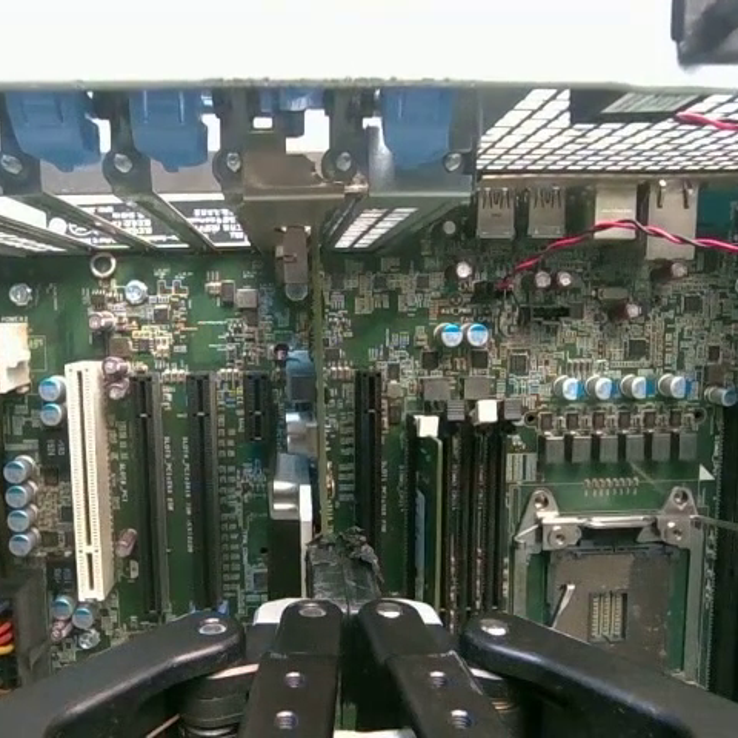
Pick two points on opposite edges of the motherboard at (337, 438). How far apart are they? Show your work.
Physical size ≈ 27.4 cm
Edges: (5, 430), (720, 449)
Size in pixels = √((720 − 5)² + (449 − 430)²) = 715 px
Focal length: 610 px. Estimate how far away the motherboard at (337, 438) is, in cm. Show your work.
Depth = focal length × physical size / size in pixels = 610 × 27.4 / 715 = 23.4 cm
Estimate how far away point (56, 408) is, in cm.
21.7
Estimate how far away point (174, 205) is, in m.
0.13
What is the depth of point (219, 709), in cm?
9.2
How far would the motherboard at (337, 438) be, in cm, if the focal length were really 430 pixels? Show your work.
Depth = focal length × physical size / size in pixels = 430 × 27.4 / 715 = 16.5 cm
